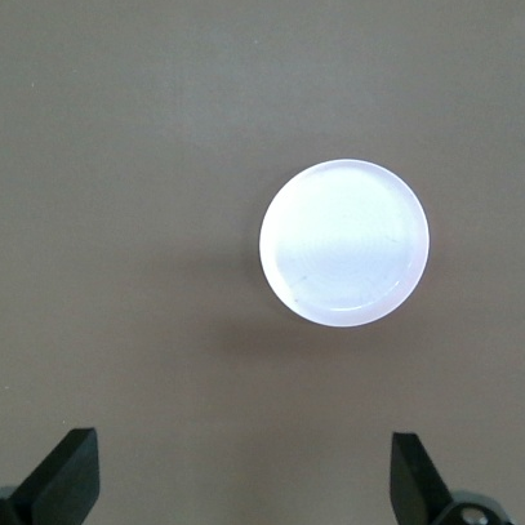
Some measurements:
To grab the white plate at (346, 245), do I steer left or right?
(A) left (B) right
(B) right
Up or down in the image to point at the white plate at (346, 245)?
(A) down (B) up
(B) up
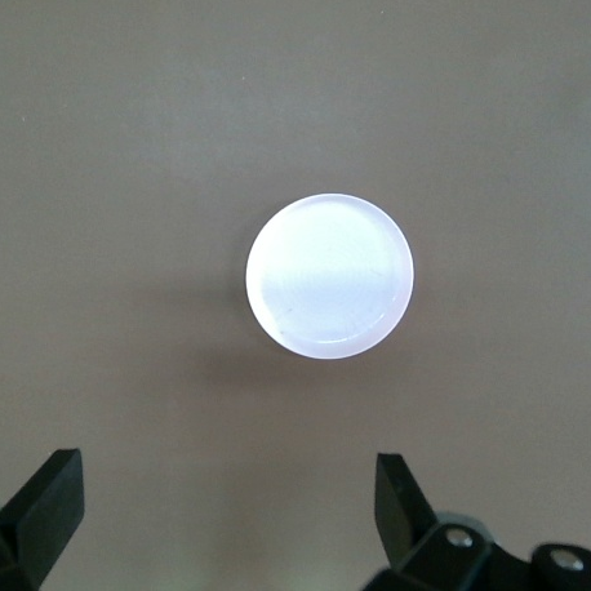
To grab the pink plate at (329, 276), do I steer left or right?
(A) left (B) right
(B) right
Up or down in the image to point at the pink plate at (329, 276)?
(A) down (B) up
(B) up
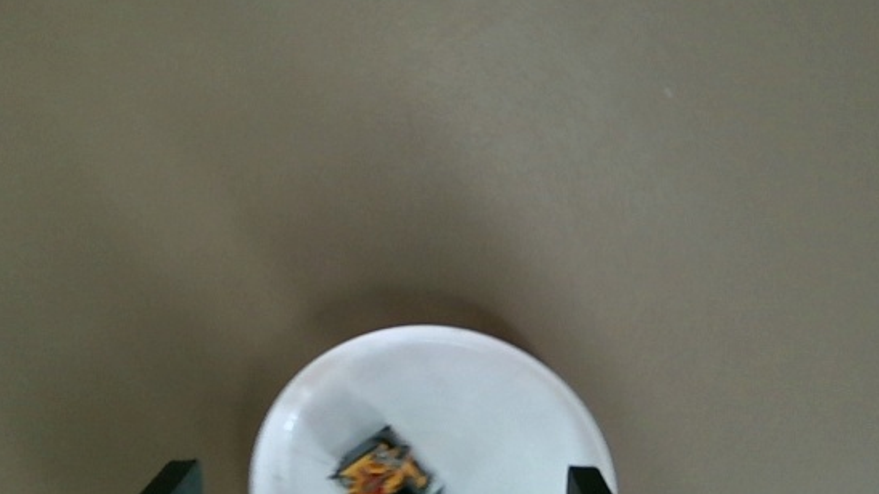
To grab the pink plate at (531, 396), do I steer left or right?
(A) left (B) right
(B) right
